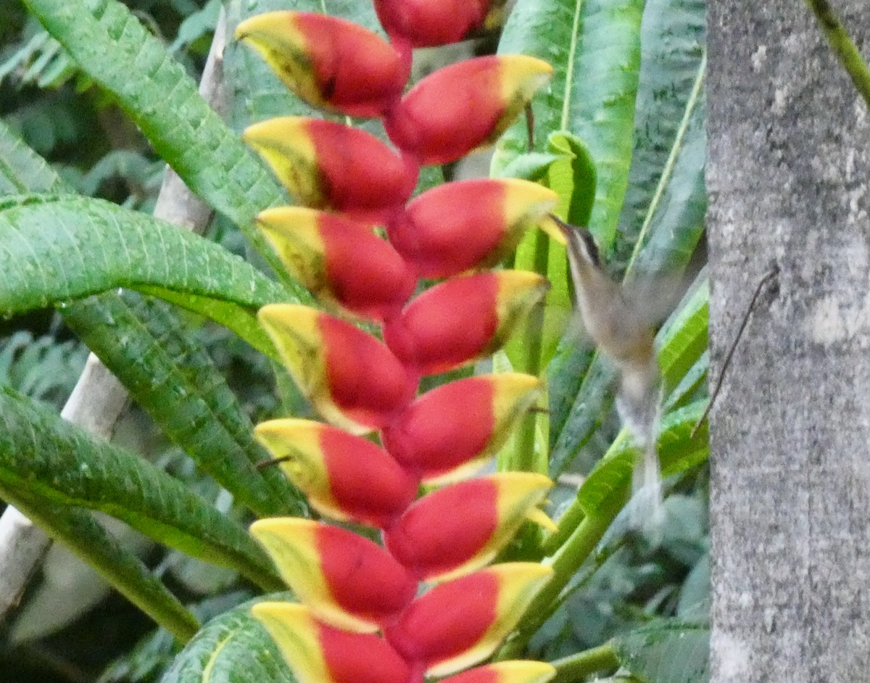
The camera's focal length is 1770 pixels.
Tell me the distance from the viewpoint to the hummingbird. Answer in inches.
It's roughly 31.8in from the lens.
